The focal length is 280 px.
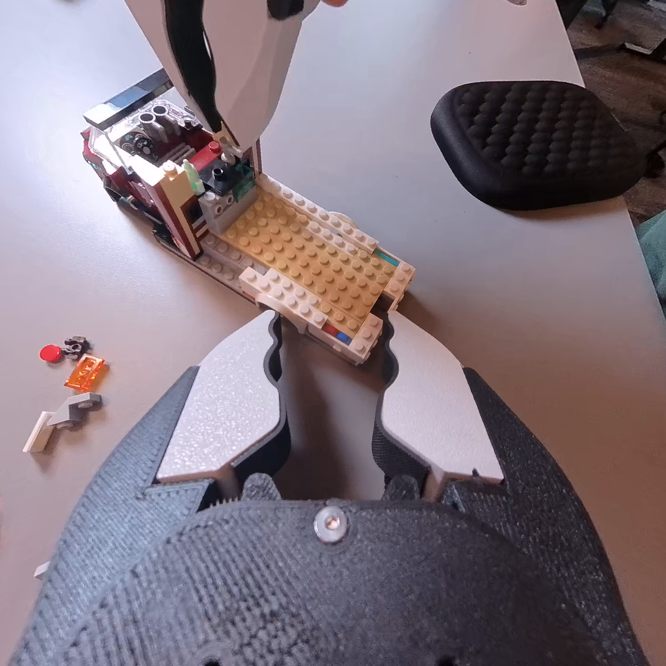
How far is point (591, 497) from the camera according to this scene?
151 mm

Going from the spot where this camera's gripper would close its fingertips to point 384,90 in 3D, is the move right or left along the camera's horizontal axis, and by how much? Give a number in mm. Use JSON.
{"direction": "right", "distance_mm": 46}

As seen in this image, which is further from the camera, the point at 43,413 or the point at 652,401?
the point at 652,401

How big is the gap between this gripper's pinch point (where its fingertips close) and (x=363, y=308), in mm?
17

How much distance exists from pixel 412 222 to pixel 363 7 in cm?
27.5

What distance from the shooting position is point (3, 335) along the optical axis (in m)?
0.13

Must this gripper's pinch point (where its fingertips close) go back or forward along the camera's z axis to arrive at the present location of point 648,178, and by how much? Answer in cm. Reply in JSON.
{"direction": "forward", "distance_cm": 144.4}

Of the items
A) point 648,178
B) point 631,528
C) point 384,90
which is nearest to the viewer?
point 631,528

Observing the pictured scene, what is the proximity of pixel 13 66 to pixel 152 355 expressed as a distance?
0.23 m

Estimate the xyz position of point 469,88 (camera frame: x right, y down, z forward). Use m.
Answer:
(0.114, -0.204, 0.233)

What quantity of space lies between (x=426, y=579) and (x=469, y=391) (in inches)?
2.06

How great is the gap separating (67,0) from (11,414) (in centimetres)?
32.1

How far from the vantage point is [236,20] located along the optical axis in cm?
8.1

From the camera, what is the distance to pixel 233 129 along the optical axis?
0.11 meters

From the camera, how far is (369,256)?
158 millimetres

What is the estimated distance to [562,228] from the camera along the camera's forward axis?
0.726ft

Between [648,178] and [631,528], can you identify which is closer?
[631,528]

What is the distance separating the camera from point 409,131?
23.2 centimetres

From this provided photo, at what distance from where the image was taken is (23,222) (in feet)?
0.50

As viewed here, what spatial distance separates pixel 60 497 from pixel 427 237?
0.24 m

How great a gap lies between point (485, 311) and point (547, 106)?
209 millimetres

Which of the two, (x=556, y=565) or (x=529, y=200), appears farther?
(x=529, y=200)

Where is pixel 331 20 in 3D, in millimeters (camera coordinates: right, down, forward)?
(-2, -302, 270)

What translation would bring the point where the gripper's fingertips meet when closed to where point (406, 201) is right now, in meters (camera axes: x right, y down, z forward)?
(0.054, -0.087, 0.061)

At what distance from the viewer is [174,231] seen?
0.14m

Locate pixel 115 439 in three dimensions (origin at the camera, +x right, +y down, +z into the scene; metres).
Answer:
(-0.098, 0.048, 0.126)

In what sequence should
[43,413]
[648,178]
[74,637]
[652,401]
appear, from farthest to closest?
[648,178], [652,401], [43,413], [74,637]
